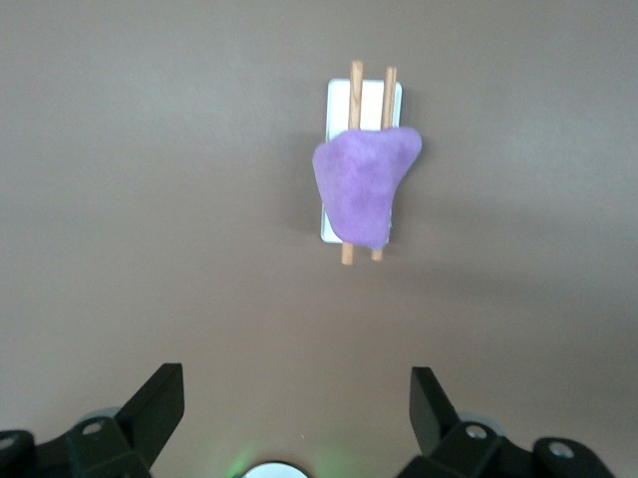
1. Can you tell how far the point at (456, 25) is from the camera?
Roughly 21.1 inches
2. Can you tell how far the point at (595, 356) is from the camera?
Roughly 24.8 inches
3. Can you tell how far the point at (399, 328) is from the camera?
Roughly 25.2 inches
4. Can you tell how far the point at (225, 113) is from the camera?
Roughly 22.8 inches
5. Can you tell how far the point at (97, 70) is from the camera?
Roughly 22.6 inches
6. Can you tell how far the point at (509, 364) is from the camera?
Roughly 25.3 inches
